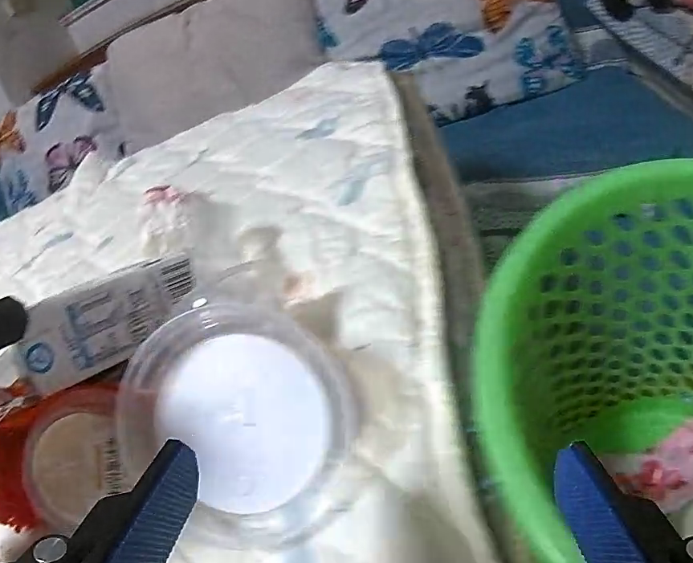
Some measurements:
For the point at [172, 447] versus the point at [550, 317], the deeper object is the point at [550, 317].
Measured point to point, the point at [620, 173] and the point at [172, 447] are 26 centimeters apart.
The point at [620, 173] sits 25 centimeters from the camera.
